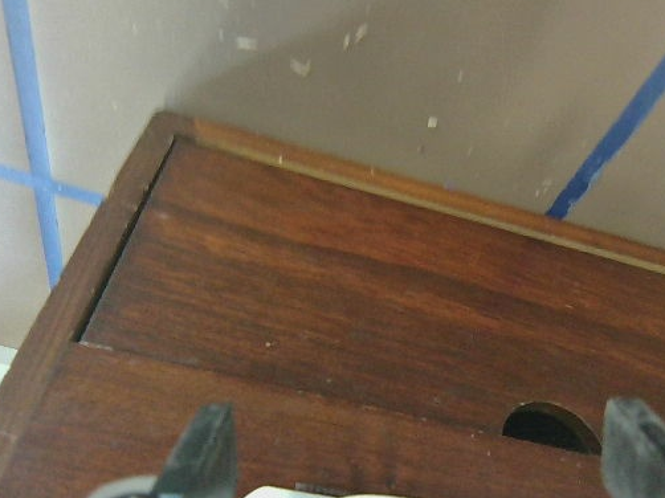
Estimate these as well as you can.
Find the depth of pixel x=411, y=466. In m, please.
about 0.190 m
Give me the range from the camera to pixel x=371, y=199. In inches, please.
about 10.3 in
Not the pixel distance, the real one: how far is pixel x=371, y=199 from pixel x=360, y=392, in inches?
about 3.5 in
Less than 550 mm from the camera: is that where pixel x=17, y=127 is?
yes
